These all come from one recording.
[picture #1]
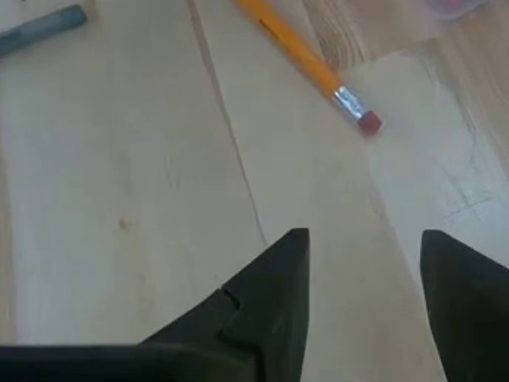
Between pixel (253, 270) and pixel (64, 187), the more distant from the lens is pixel (64, 187).
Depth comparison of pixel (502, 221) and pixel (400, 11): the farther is pixel (400, 11).
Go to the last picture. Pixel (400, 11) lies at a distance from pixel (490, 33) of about 3.7cm.
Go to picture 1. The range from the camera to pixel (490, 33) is 17.3cm.
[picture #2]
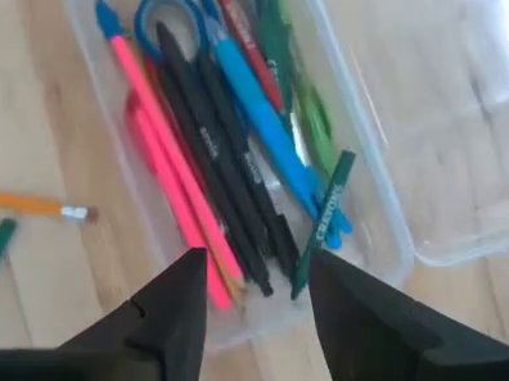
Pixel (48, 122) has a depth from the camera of 24.0cm.
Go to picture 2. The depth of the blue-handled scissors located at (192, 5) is 24.5cm.
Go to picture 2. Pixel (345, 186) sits 25.7cm from the camera.
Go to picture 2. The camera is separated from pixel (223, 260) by 23.1cm.
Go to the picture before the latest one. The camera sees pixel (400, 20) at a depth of 18.4cm.
